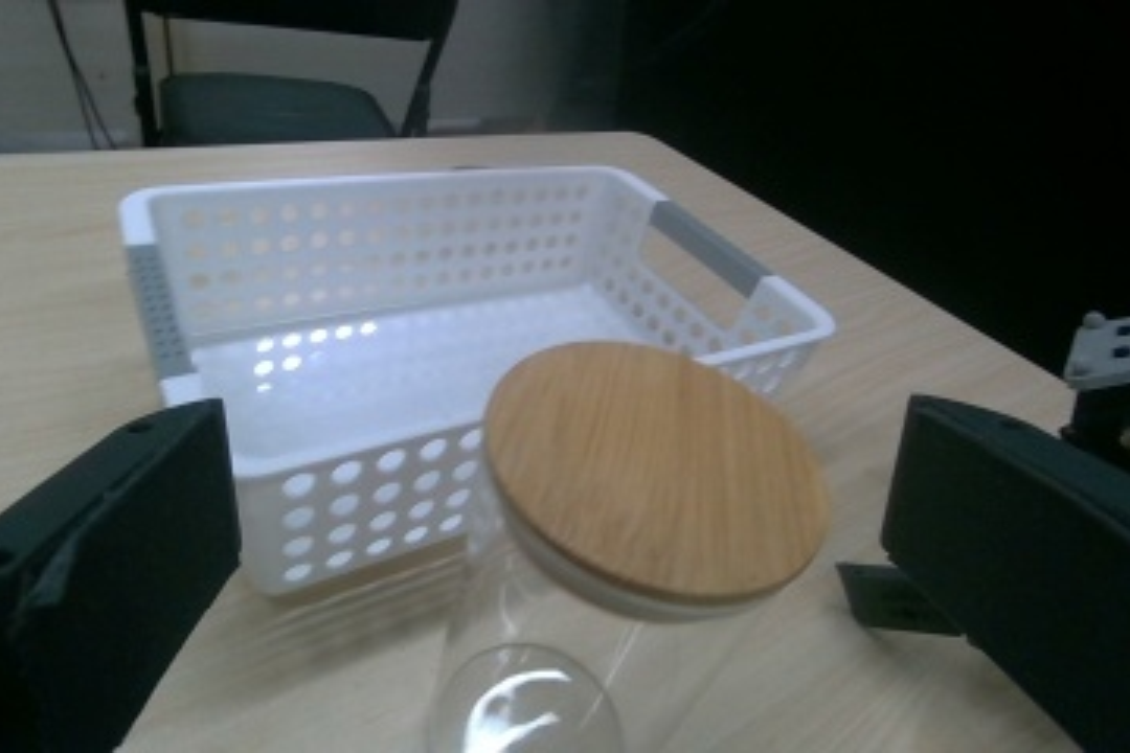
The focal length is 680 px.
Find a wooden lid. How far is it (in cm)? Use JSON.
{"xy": [657, 472], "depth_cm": 12.7}
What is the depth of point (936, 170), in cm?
93.5
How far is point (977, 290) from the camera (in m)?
0.914
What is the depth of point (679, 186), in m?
0.606
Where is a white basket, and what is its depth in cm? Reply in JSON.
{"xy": [346, 296], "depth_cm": 35.5}
